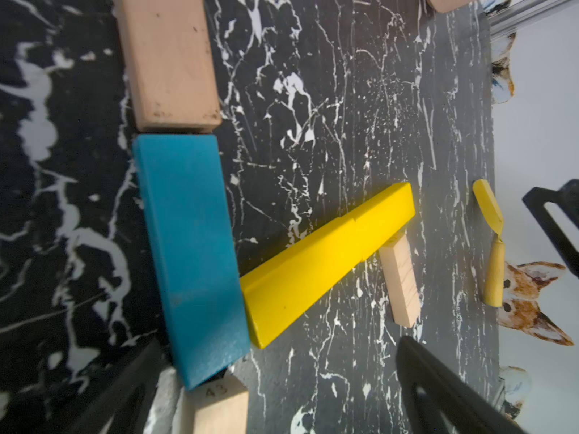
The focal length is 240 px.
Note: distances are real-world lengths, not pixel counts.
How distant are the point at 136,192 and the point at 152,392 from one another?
69 mm

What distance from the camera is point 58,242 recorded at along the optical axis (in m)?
0.08

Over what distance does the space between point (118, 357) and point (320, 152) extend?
0.468ft

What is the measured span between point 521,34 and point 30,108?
2.624 feet

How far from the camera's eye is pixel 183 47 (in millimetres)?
89

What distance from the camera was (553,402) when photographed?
51.4 cm

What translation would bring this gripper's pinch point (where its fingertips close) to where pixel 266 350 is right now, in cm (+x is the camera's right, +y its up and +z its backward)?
(-0.9, -1.9, -3.6)

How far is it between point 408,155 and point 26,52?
0.27m

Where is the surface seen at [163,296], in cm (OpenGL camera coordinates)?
(-4.6, -2.7, -8.7)

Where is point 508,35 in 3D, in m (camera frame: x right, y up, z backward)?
(0.473, 0.368, -0.539)

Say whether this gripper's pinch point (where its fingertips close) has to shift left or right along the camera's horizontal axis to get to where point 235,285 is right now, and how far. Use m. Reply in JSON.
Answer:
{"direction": "left", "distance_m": 0.019}

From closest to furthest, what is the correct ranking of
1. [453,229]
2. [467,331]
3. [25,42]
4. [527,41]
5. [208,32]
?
[25,42], [208,32], [453,229], [467,331], [527,41]

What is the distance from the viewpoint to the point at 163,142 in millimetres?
83

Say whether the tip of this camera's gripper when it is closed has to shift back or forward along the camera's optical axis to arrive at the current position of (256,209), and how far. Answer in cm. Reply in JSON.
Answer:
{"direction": "forward", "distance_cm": 3.2}

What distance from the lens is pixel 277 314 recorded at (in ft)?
0.38

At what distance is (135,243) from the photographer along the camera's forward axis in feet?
0.30

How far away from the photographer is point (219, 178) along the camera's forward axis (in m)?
0.10

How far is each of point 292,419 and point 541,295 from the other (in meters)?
0.63

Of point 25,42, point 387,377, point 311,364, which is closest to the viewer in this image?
point 25,42

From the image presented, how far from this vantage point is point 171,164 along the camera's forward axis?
85 millimetres

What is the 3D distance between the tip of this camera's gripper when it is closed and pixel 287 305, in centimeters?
2.6

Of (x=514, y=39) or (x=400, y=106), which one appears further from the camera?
(x=514, y=39)

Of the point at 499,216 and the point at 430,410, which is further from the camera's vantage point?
the point at 499,216

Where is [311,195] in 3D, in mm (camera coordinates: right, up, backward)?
(14, 13, -157)

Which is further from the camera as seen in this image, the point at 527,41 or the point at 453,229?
the point at 527,41

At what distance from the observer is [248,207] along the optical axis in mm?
125

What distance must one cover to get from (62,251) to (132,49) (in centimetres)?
6.8
